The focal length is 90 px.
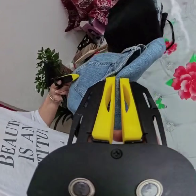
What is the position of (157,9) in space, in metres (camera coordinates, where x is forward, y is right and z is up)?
(0.220, 0.231, 0.347)

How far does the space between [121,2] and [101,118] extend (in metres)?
0.602

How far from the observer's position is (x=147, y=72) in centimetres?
38.8

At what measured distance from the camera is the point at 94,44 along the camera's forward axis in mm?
867

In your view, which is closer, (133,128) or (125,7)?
(133,128)

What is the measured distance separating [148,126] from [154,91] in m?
0.346

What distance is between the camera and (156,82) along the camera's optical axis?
0.346m

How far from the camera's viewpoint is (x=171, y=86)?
289mm

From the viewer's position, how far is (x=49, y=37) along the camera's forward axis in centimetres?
99.8

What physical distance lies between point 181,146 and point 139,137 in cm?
32.1

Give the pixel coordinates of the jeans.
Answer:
(119, 62)

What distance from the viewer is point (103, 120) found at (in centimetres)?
7.4

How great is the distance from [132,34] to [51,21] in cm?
115.2

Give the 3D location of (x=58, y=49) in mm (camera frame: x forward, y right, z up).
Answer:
(1132, -556, 633)

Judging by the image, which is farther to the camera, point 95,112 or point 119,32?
point 119,32

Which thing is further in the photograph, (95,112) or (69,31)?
(69,31)

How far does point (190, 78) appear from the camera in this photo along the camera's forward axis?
232 millimetres

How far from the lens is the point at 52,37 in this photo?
1.020 metres
